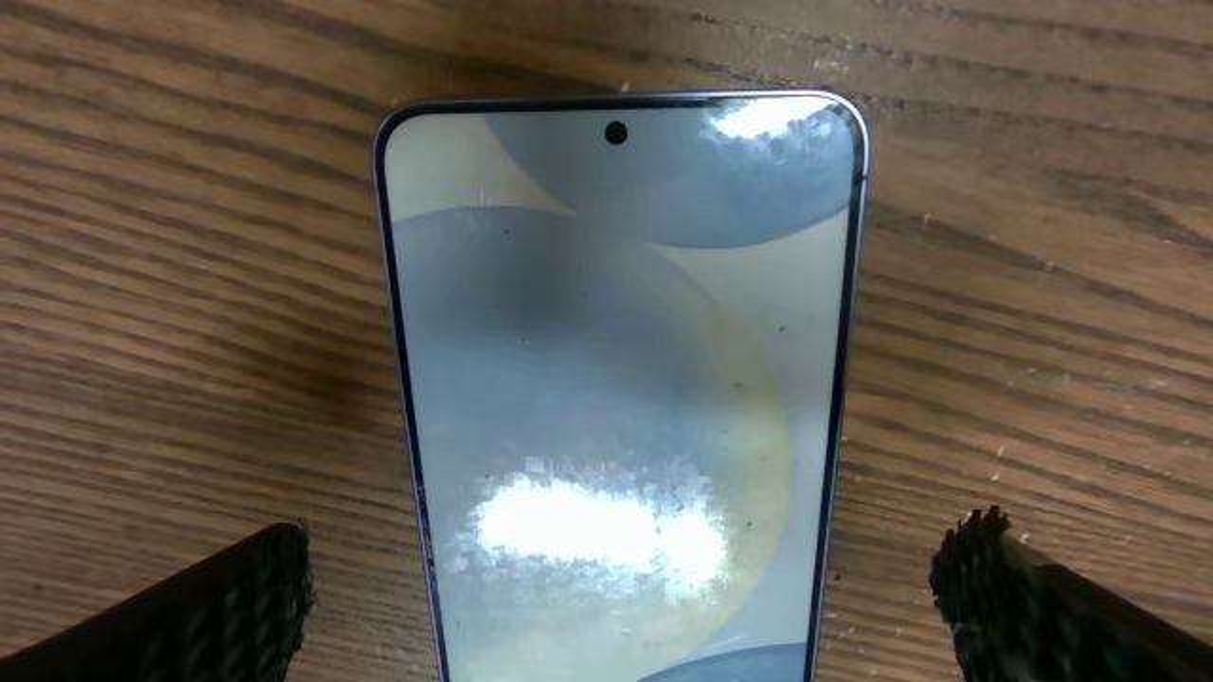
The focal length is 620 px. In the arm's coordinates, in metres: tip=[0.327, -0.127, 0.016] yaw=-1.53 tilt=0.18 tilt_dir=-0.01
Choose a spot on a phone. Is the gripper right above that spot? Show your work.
Phone: pixel (620, 228)
Going straight down, the gripper lands at: (602, 480)
Error right in the image ≈ 0.003 m
Error up in the image ≈ 0.049 m
Image right, in the arm's axes = (cos(yaw), sin(yaw)) = (cos(-1.53), sin(-1.53)) = (0.041, -0.999)
Image up, in the arm's axes = (-sin(yaw), cos(yaw)) = (0.999, 0.041)
Move = error right * image right + error up * image up = 0.003 * (0.041, -0.999) + 0.049 * (0.999, 0.041) = (0.049, -0.001) m
New position = tip + move = (0.327, -0.127) + (0.049, -0.001) = (0.376, -0.128) m
Distance to move = sqrt(0.049^2 + (-0.001)^2) = 0.049 m
Lined up (within 0.02 m)? 0.049 >= 0.02, so no
